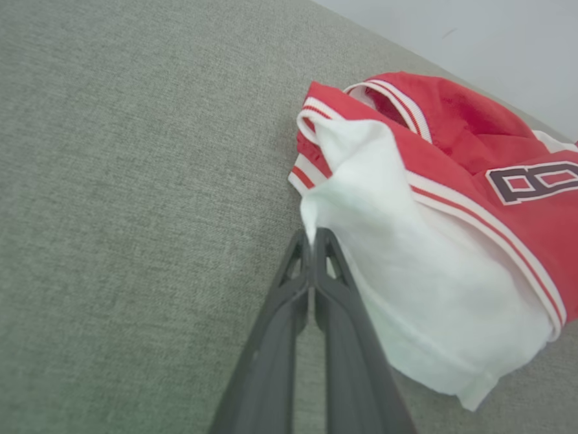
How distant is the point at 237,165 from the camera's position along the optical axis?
0.153m

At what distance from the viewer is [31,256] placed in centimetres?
10.9

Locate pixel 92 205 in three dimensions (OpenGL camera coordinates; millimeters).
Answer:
(-75, 5, -123)

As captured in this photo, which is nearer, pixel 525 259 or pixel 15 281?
pixel 15 281

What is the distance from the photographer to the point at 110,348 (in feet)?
0.343

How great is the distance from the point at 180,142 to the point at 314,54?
0.454 ft

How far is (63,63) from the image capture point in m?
0.150

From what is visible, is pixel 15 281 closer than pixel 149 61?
Yes

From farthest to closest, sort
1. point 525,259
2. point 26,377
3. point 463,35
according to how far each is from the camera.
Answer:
point 463,35, point 525,259, point 26,377

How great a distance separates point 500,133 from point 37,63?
27.2 centimetres

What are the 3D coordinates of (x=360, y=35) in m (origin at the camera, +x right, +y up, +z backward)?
(0.068, 0.173, -0.296)

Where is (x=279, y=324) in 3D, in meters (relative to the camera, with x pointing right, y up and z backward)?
(-0.002, -0.023, -0.067)

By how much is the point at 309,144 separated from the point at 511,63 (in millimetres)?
553

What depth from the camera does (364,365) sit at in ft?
0.194

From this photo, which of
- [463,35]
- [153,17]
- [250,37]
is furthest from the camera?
[463,35]

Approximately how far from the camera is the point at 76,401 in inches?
3.77

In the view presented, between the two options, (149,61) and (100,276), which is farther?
(149,61)

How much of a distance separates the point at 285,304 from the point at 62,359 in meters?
0.081

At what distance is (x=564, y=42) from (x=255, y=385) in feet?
2.241

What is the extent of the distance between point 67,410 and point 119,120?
115 mm

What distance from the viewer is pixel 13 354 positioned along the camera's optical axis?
0.315ft

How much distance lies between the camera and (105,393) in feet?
0.325

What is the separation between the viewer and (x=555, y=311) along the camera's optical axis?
0.128 meters
